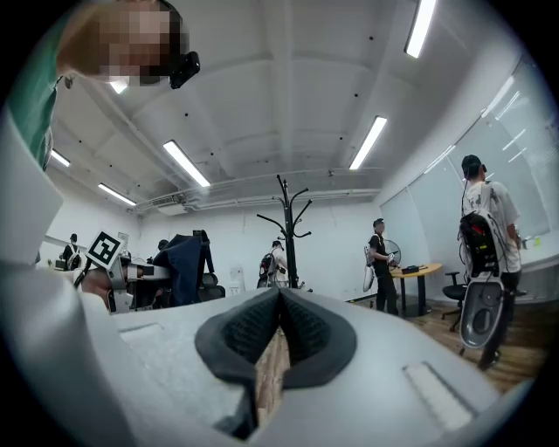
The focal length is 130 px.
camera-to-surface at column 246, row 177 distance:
2.83 m
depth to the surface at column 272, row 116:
2.20 m
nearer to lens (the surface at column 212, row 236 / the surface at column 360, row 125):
the surface at column 360, row 125
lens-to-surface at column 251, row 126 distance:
2.35 m
